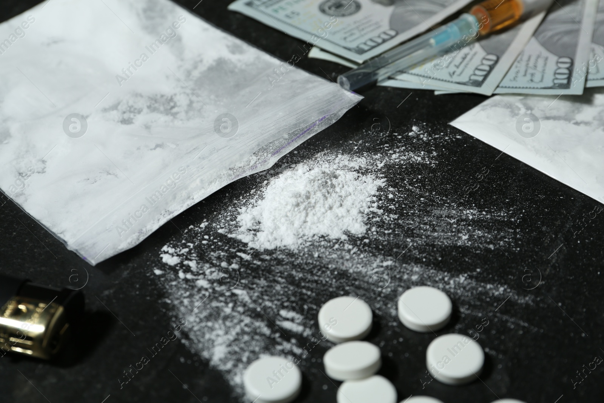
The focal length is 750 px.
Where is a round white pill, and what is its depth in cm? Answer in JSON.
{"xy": [455, 359], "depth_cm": 18.4}
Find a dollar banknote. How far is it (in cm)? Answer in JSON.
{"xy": [476, 61], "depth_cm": 27.7}
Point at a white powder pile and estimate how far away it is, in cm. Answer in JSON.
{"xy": [310, 203], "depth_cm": 22.2}
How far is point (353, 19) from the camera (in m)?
0.301
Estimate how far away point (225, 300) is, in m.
0.202
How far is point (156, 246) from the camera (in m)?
0.216
